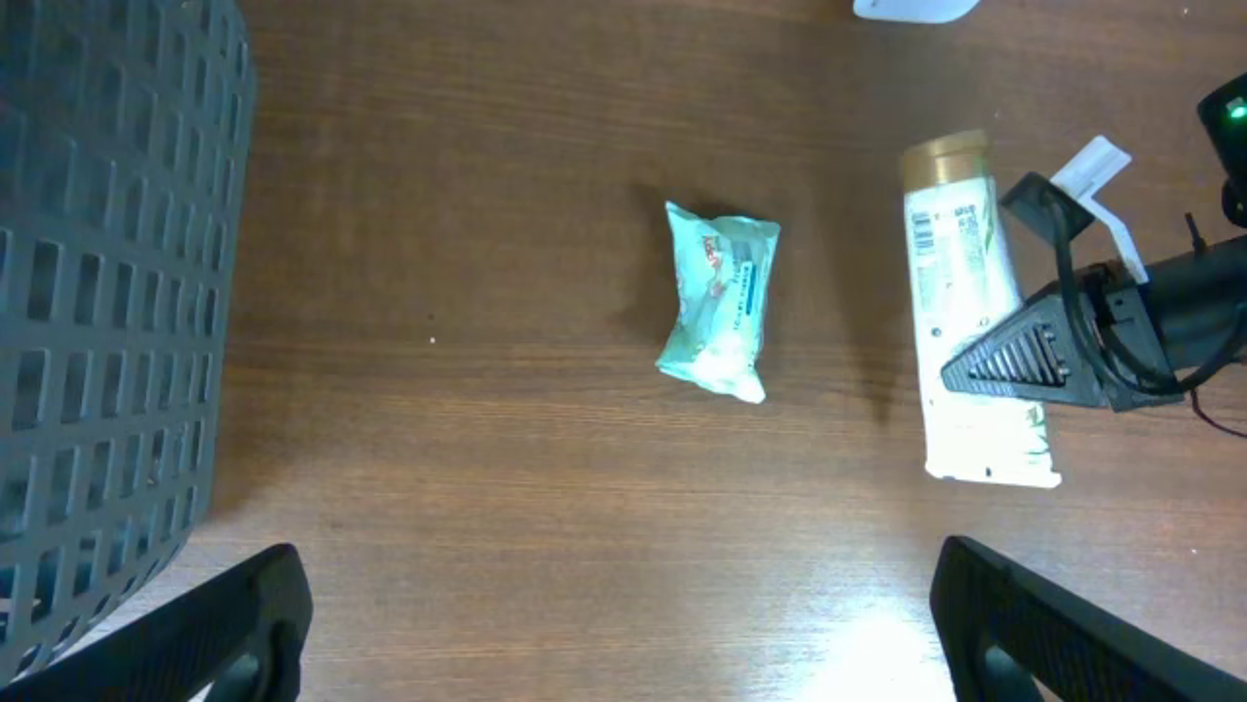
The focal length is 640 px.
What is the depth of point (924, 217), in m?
0.391
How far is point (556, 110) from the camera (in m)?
0.432
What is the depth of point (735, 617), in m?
0.434
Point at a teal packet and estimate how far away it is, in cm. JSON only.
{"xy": [725, 246], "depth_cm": 40.0}
